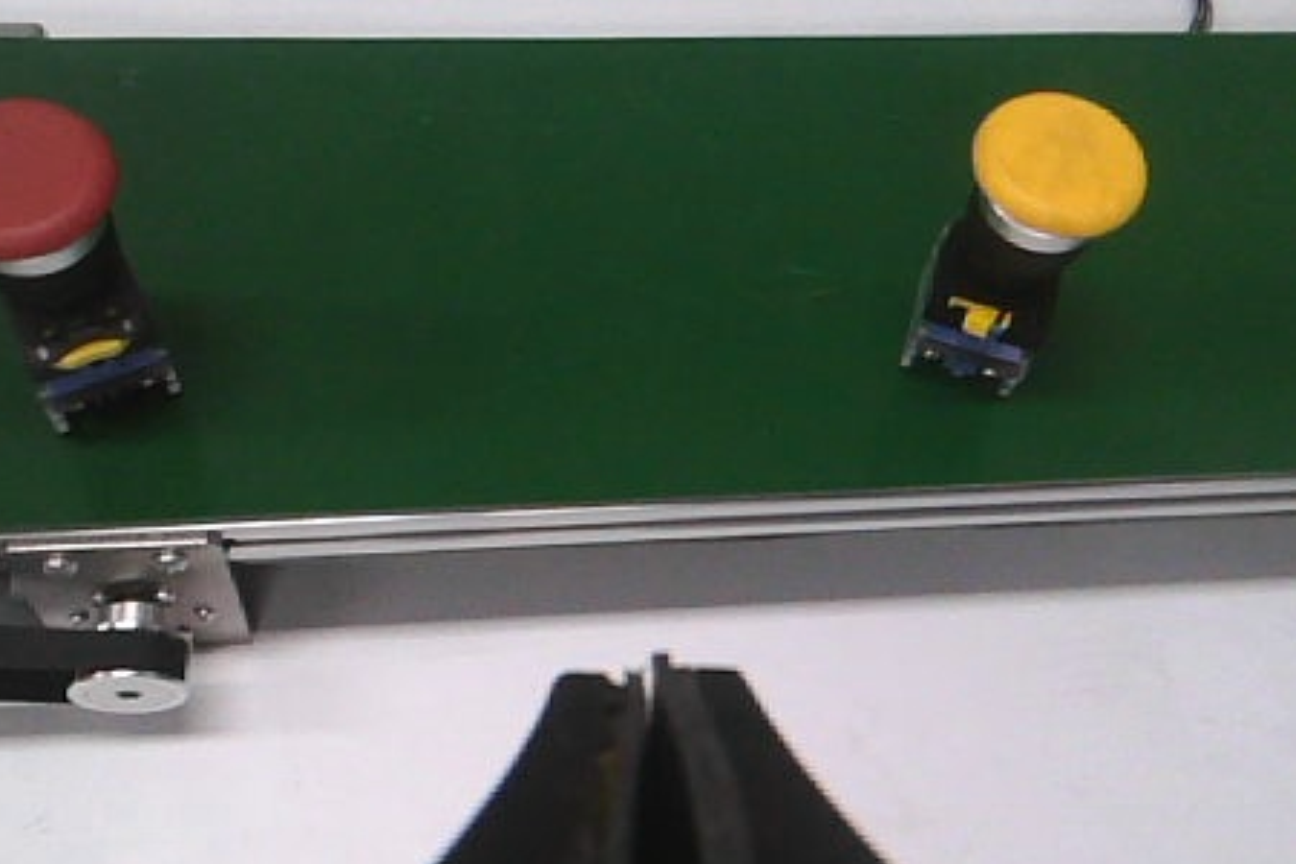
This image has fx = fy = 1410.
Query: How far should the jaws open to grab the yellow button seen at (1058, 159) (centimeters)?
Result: Probably around 3.6 cm.
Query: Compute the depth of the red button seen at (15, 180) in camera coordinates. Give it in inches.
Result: Approximately 10.9 in.
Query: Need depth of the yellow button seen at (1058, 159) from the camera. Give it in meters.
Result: I'd say 0.303 m.
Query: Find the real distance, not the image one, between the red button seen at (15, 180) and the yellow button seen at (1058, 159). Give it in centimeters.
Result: About 21.3 cm apart.
